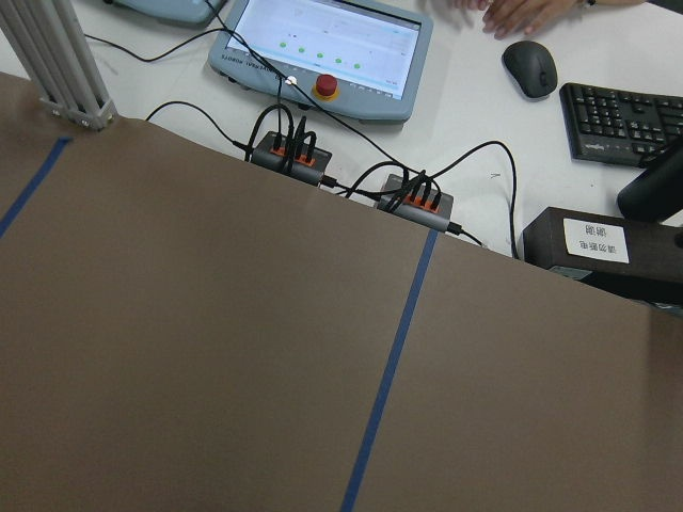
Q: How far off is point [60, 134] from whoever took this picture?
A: I'd say 52.1 centimeters.
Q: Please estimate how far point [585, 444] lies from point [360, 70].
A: That's roughly 55.1 centimeters.
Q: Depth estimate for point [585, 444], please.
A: Around 46.7 centimeters.
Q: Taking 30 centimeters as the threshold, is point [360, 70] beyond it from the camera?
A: Yes.
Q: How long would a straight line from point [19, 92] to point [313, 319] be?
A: Around 40.6 centimeters.
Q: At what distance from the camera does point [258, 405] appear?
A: Close to 44.1 centimeters.
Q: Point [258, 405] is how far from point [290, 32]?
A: ~54.6 centimeters
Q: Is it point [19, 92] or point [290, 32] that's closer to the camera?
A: It looks like point [19, 92] is nearer.
